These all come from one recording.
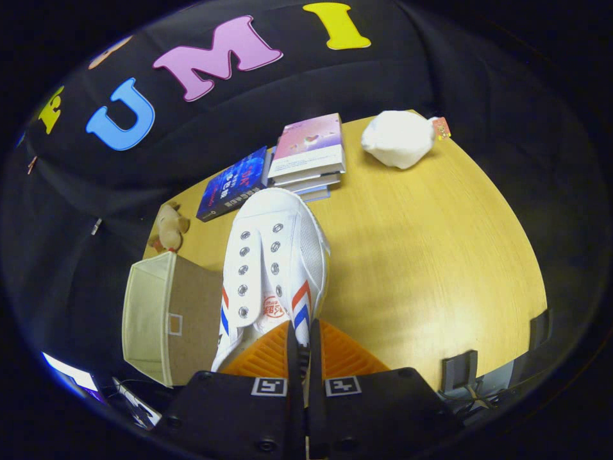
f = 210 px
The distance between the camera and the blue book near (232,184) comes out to 0.536 meters.
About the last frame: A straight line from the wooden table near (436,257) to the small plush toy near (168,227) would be 0.736 meters long.
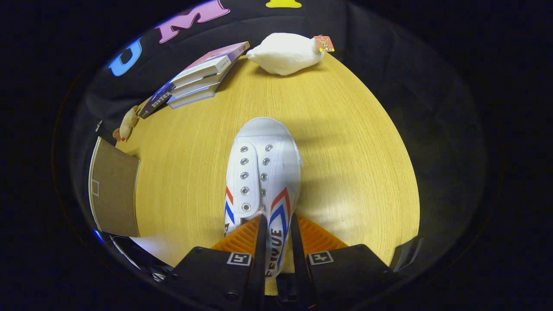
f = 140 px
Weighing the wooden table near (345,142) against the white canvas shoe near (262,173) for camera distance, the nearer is the white canvas shoe.
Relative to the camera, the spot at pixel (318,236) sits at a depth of 0.098 meters.
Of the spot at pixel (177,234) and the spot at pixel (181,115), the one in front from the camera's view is the spot at pixel (177,234).
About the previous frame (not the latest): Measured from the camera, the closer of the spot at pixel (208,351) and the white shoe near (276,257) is the white shoe near (276,257).
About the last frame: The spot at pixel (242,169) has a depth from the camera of 0.149 meters.
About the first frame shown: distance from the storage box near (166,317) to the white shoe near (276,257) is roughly 0.243 meters
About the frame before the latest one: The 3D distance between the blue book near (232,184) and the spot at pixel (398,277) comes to 0.475 meters.
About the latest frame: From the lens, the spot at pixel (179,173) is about 0.215 meters away.
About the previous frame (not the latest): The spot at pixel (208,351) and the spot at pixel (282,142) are 0.556 meters apart.
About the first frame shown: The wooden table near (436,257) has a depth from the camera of 0.298 meters.
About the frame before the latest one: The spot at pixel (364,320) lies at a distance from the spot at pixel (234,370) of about 0.264 meters.
